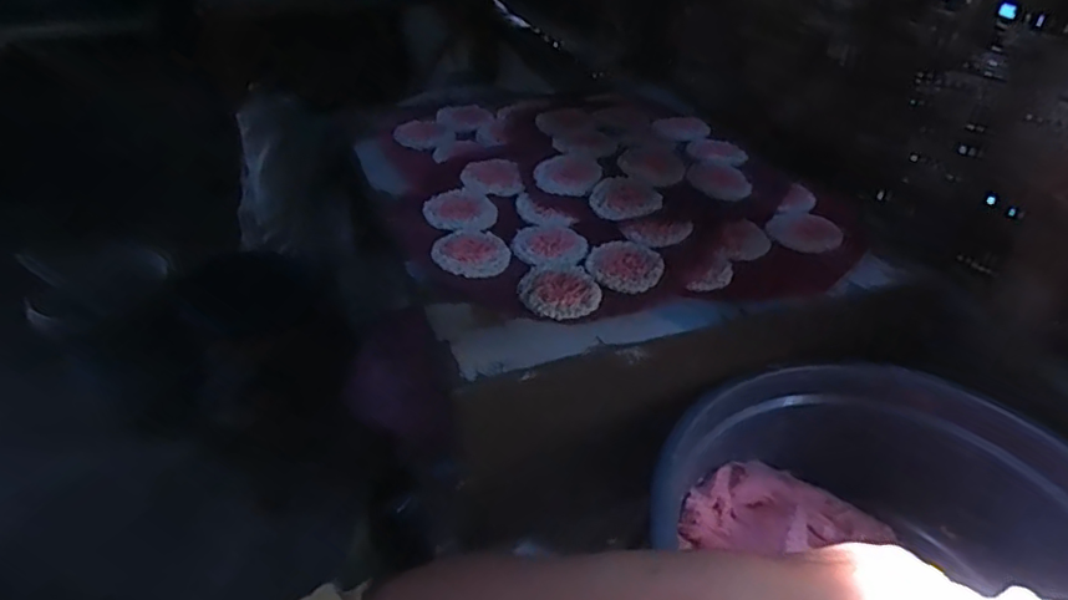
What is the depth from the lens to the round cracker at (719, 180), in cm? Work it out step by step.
Edge pixels: (687, 169), (751, 191)
Actual size across the line of sight ≈ 8.3 cm
Apparent size = sqrt((751 - 687)^2 + (191 - 169)^2) = 68 px
Focal length ≈ 700 px
Distance from the camera = focal length * actual size / apparent size = 700 * 8.3 / 68 = 85.4 cm
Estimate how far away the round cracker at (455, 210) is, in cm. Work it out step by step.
Edge pixels: (422, 210), (497, 209)
Actual size across the line of sight ≈ 8.6 cm
Apparent size = sqrt((497 - 422)^2 + (210 - 209)^2) = 75 px
Distance from the camera = focal length * actual size / apparent size = 700 * 8.6 / 75 = 80.3 cm
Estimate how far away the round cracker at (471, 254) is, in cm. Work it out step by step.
Edge pixels: (431, 252), (511, 257)
Actual size across the line of sight ≈ 8.4 cm
Apparent size = sqrt((511 - 431)^2 + (257 - 252)^2) = 80 px
Distance from the camera = focal length * actual size / apparent size = 700 * 8.4 / 80 = 73.5 cm
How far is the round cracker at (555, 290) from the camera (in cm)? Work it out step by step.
Edge pixels: (517, 293), (603, 293)
Actual size across the line of sight ≈ 8.4 cm
Apparent size = 603 - 517 = 86 px
Distance from the camera = focal length * actual size / apparent size = 700 * 8.4 / 86 = 68.4 cm
